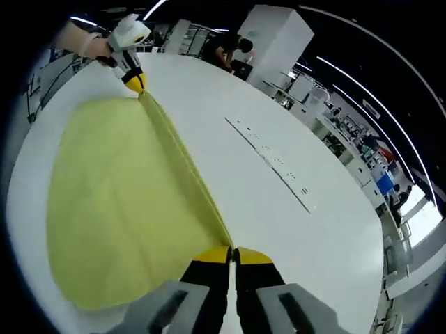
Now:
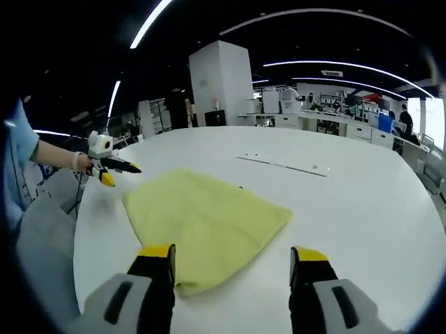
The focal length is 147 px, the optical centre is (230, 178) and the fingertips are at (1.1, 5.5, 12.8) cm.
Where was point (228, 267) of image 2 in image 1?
[102, 294]
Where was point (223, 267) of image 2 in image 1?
[96, 290]
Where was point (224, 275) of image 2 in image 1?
[95, 305]
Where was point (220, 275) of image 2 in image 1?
[89, 300]
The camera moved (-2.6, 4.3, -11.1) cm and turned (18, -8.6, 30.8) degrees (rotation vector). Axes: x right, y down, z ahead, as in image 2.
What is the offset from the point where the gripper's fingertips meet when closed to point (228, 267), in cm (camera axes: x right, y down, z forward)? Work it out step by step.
Same point in image 1: (102, 294)
Lens distortion: too large to triangulate
Estimated depth ≈ 15.0 cm
Right of the camera ≈ -0.3 cm
Down from the camera ≈ 10.5 cm
From the fingertips = (right, down, depth) - fingertips = (-0.3, 10.5, 15.0) - (1.1, 5.5, 12.8) = (-1.4, 5.0, 2.2) cm
Between the fingers? no
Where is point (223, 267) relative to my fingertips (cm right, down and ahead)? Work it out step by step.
Same point in image 1: (96, 290)
Lens distortion: too large to triangulate
Estimated depth ≈ 15.1 cm
Right of the camera ≈ -0.9 cm
Down from the camera ≈ 10.6 cm
From the fingertips = (right, down, depth) - fingertips = (-0.9, 10.6, 15.1) - (1.1, 5.5, 12.8) = (-2.0, 5.1, 2.3) cm
Between the fingers? no
